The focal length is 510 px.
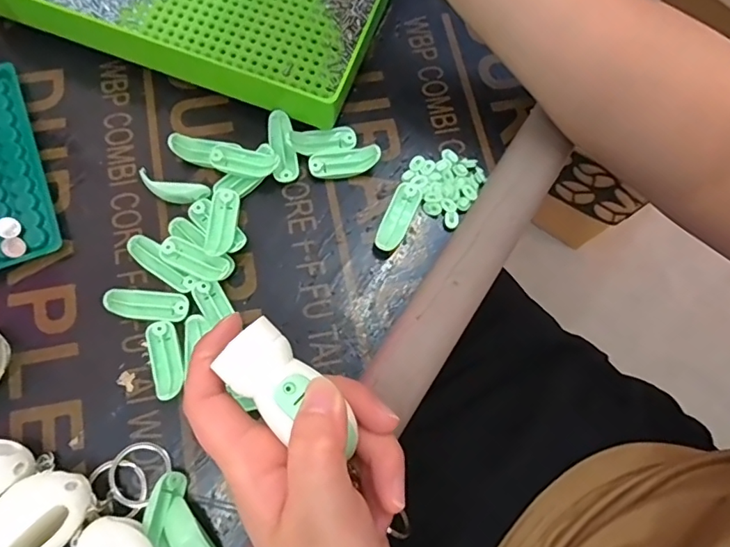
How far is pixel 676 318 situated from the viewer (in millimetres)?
1012

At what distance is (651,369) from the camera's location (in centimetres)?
107.8

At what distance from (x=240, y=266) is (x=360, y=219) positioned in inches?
2.93

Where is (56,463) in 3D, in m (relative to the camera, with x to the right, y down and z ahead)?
(-0.154, 0.094, 0.250)

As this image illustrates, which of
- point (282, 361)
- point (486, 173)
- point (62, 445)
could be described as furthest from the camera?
point (486, 173)

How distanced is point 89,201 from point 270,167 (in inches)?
4.26

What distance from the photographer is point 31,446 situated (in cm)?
25.2

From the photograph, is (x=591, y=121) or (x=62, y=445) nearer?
(x=62, y=445)

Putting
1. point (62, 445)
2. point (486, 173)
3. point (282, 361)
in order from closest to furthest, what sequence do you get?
point (282, 361)
point (62, 445)
point (486, 173)

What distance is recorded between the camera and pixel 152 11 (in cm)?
31.1

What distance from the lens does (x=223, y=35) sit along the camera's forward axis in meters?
0.31

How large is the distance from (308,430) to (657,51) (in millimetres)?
241

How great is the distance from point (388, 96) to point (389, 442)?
0.21 m

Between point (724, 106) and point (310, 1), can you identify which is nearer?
point (724, 106)

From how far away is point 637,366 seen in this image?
1.09 m

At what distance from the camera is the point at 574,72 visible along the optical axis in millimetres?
262

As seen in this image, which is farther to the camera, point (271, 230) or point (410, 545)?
point (410, 545)

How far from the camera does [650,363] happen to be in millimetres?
1076

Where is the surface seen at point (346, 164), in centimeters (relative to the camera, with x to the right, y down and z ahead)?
(-1.1, -6.4, 29.8)

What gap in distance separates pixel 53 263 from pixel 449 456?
0.28m

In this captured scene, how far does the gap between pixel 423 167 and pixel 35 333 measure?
0.23 meters

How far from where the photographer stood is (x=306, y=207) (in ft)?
0.98

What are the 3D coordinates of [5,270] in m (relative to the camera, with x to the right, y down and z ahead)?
(-0.199, -0.002, 0.273)
